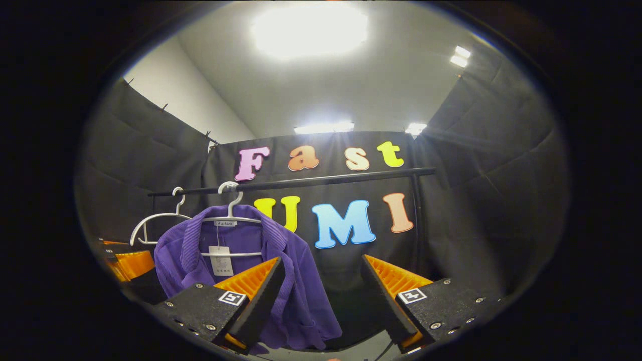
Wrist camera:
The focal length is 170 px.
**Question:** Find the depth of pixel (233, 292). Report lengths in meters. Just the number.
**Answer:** 0.071

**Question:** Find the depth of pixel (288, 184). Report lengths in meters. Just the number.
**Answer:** 0.322

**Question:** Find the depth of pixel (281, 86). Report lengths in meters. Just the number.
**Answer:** 1.715

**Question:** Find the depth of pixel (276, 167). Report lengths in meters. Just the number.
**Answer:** 1.169

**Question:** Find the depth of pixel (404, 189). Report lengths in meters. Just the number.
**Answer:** 1.007

